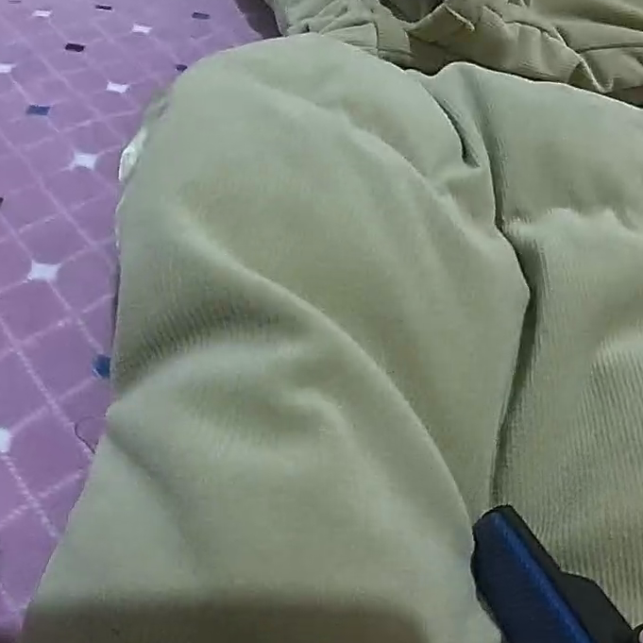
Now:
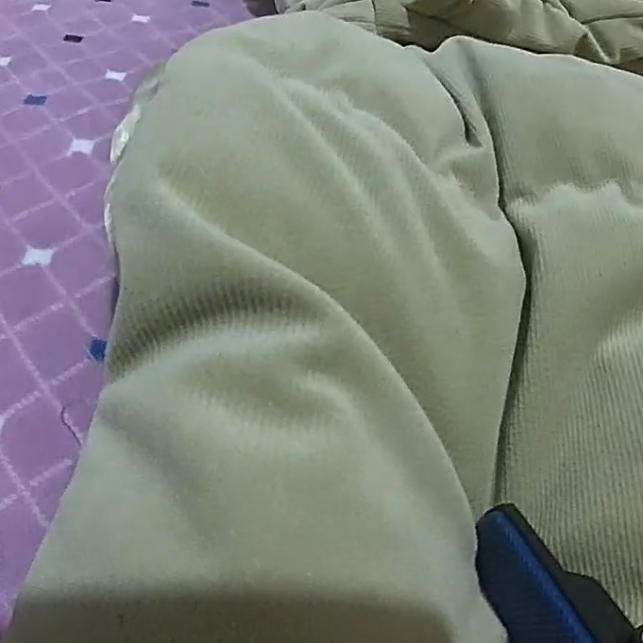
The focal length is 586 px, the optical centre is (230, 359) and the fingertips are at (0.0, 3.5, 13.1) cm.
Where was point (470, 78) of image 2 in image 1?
[471, 104]
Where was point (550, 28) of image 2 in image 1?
[547, 57]
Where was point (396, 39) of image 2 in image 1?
[397, 63]
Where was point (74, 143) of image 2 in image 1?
[77, 156]
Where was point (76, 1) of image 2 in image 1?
[77, 7]
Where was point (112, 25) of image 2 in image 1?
[114, 34]
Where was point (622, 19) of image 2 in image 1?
[617, 49]
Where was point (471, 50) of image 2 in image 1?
[471, 76]
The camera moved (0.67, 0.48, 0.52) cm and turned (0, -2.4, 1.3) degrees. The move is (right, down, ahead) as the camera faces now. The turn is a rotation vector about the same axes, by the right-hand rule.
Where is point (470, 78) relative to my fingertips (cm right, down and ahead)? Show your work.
In image 1: (471, 104)
Lens distortion: too large to triangulate
Depth ~ 13.8 cm
Right of the camera ~ 6.6 cm
Down from the camera ~ -7.7 cm
From the fingertips = (right, down, depth) - fingertips = (6.6, -7.7, 13.8) - (0.0, 3.5, 13.1) = (6.6, -11.2, 0.7) cm
Would the fingertips close on that exact spot? no
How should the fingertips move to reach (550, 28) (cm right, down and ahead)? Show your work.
In image 1: (547, 57)
Lens distortion: too large to triangulate
Depth ~ 16.7 cm
Right of the camera ~ 11.9 cm
Down from the camera ~ -12.3 cm
From the fingertips = (right, down, depth) - fingertips = (11.9, -12.3, 16.7) - (0.0, 3.5, 13.1) = (11.9, -15.8, 3.6) cm
Would the fingertips close on that exact spot? no
